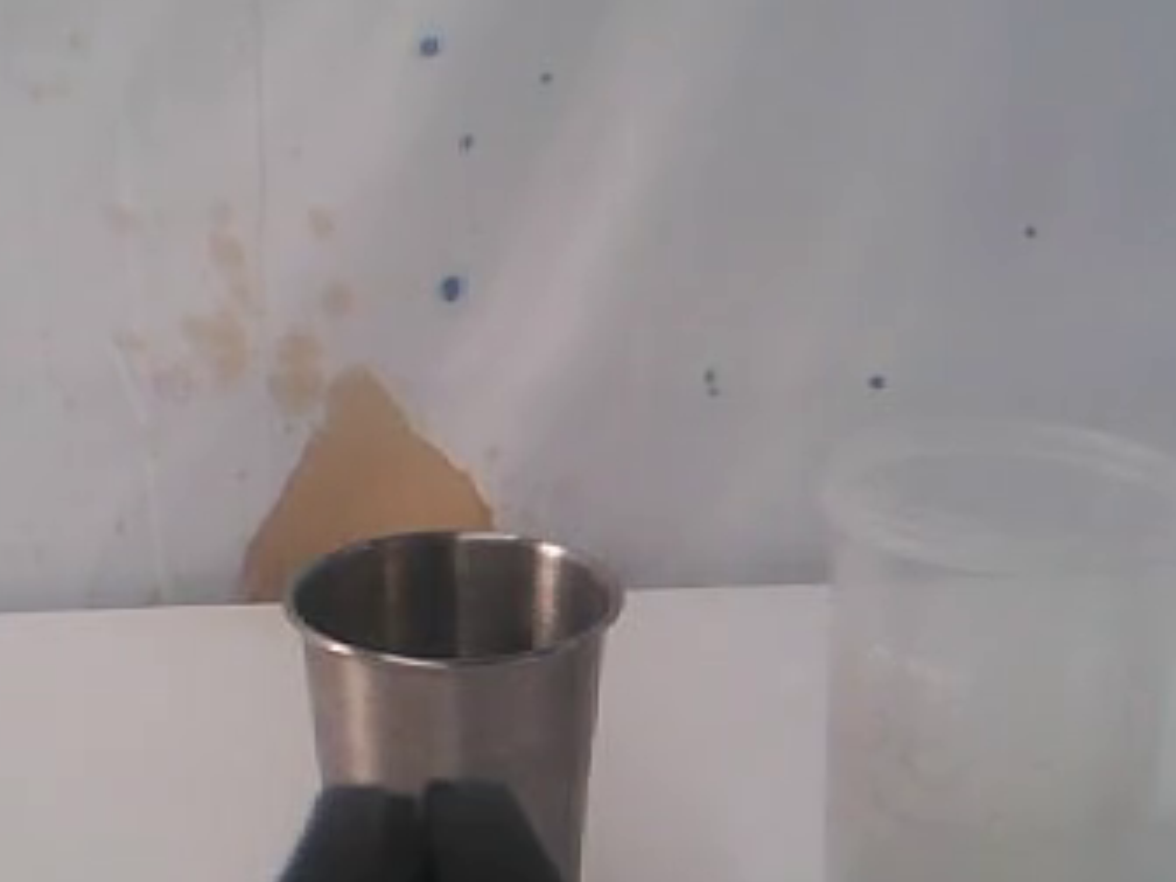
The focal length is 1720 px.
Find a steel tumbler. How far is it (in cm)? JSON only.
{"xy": [460, 673], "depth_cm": 40.1}
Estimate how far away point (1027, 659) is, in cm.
43.8
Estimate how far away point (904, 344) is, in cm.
72.3
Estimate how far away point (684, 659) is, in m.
0.681
